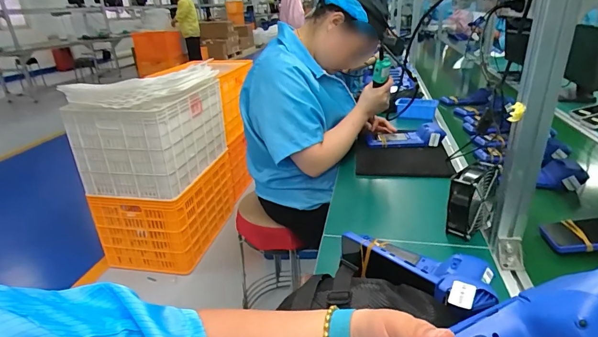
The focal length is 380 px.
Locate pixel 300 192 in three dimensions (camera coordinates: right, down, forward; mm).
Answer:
(5, 70, 1091)

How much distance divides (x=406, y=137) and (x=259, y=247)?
0.578m

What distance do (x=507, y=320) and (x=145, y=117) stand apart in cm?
140.6

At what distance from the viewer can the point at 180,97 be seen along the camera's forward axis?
1543 millimetres

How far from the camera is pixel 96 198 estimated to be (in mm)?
1630

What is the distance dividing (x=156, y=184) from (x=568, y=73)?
1.715 meters

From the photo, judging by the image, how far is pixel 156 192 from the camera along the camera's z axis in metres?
1.583

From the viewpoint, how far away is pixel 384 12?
101.7 centimetres

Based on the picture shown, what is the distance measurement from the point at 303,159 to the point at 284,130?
92 millimetres

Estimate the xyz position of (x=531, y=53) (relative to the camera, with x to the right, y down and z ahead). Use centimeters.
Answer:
(33.4, -16.5, 53.9)

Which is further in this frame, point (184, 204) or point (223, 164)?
point (223, 164)

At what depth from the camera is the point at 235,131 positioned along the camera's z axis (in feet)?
7.327

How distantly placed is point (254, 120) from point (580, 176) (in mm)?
785

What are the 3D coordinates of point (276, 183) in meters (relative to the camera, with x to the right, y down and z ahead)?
(-0.065, 0.044, 1.092)

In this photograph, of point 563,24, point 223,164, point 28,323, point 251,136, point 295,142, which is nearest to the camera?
point 28,323

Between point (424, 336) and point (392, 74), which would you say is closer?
point (424, 336)

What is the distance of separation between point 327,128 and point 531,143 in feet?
1.688

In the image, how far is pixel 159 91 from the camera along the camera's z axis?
137.9 centimetres

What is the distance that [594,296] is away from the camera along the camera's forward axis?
0.760 feet

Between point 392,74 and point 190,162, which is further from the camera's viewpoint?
point 190,162

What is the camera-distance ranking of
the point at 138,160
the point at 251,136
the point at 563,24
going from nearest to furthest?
1. the point at 563,24
2. the point at 251,136
3. the point at 138,160

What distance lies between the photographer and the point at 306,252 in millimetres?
1183

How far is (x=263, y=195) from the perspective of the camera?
1121 millimetres
